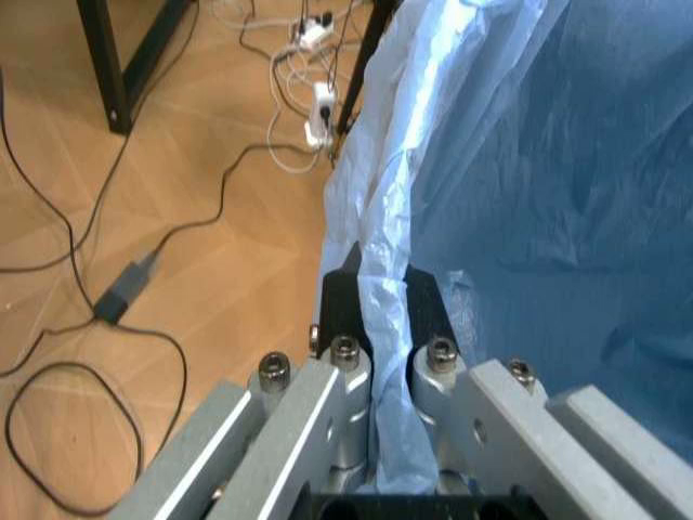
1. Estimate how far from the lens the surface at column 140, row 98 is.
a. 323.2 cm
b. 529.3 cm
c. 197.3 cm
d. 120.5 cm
d
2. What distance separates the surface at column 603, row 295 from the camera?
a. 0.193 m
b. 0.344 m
a
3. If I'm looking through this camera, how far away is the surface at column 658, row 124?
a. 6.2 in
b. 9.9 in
a
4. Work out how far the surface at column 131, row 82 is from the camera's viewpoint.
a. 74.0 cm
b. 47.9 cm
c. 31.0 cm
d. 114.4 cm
d
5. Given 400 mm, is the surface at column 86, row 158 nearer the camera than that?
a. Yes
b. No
b
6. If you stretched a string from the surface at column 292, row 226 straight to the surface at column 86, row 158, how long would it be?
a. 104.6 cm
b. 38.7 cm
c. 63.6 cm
c
